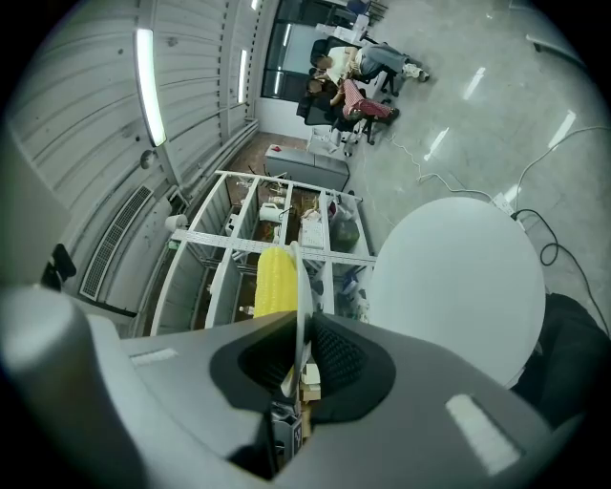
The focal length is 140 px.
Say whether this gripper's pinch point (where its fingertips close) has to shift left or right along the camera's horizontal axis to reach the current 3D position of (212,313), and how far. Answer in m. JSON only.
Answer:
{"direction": "left", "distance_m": 0.614}

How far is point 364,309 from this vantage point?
1.147m

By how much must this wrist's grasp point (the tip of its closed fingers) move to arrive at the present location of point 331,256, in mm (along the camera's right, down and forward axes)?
(217, 64, 1122)

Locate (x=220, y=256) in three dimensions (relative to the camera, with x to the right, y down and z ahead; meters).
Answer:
(-1.054, 0.165, 1.593)

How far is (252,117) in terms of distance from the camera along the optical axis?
3.277 m

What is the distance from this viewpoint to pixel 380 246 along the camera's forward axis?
135.1 cm

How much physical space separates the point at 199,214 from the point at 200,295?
0.851 meters

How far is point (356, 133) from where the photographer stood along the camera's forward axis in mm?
2071

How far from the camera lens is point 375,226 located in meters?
1.474

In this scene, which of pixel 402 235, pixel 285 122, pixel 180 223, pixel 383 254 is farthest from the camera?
pixel 285 122

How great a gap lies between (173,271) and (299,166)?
2.132m

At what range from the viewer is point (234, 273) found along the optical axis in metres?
1.253

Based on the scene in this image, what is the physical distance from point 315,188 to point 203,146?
235.3 cm

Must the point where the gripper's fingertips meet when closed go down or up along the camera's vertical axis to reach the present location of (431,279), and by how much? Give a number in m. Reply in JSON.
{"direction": "down", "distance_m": 0.033}

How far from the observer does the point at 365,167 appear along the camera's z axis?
180.0cm

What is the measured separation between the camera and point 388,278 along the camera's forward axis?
41.9cm

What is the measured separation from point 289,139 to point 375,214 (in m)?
3.796

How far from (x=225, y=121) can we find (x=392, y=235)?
3702mm

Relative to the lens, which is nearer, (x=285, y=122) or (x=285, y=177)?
(x=285, y=177)

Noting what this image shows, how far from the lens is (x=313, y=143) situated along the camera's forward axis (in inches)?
88.23

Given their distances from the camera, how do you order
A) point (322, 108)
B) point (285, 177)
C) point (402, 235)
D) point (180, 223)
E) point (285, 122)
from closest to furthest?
point (402, 235)
point (180, 223)
point (322, 108)
point (285, 177)
point (285, 122)

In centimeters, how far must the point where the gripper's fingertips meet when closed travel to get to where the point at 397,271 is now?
39.2

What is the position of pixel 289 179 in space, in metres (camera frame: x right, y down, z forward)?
(-0.260, -0.945, 2.036)

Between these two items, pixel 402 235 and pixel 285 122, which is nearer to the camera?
pixel 402 235

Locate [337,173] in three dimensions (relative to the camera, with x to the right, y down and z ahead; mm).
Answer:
(495, -1142, 2222)

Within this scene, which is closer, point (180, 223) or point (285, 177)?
point (180, 223)

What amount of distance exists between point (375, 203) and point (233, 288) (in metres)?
1.742
